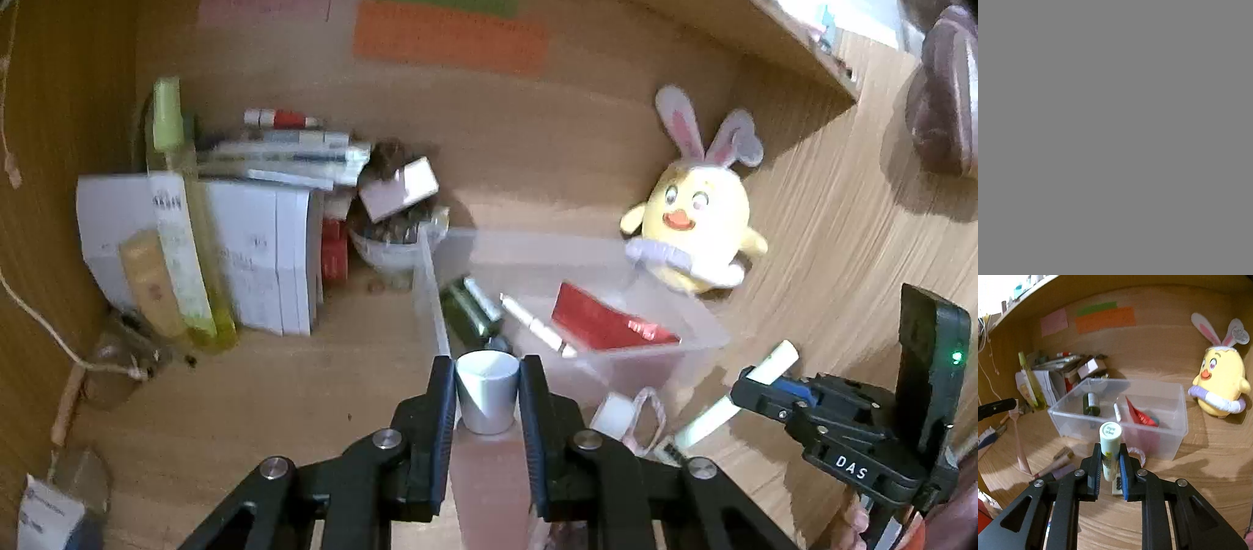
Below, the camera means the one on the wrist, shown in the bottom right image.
the spot at pixel column 1005, row 395 camera depth: 38.3 cm.
depth of the spot at pixel column 1002, row 421: 37.6 cm.
the pale green tube seen at column 1109, row 442 range from camera: 9.2 cm.
point-to-point distance the bin seen at column 1182, row 410–the pale green tube seen at column 1109, row 442: 17.3 cm.
